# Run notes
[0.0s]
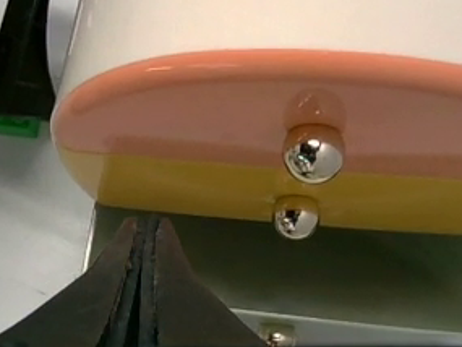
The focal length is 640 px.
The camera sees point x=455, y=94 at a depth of 8.2 inches.
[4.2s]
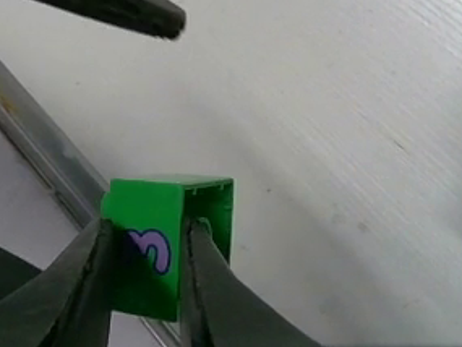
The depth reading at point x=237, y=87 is 16.3 inches.
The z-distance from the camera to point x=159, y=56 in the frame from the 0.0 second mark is 8.4 inches.
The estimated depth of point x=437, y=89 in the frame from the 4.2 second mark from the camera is 14.3 inches.
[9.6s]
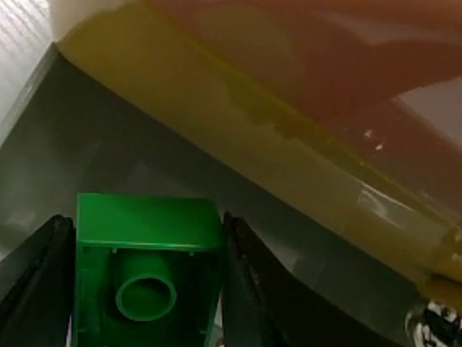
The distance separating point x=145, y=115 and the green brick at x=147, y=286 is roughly 1.9 inches.
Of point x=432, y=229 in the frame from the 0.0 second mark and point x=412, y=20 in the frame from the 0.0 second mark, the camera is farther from point x=432, y=229 in the frame from the 0.0 second mark.
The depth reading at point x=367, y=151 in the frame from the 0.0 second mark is 9.9 inches.
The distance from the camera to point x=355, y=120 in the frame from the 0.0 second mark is 9.0 inches.
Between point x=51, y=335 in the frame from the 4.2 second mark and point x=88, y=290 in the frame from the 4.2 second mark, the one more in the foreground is point x=51, y=335 in the frame from the 4.2 second mark.
